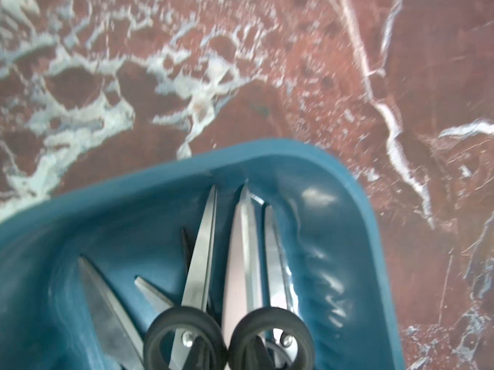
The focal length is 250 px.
How far away from the fingertips is the scissors at pixel [118, 337], in centimeters? Leave out the unit.
7.3
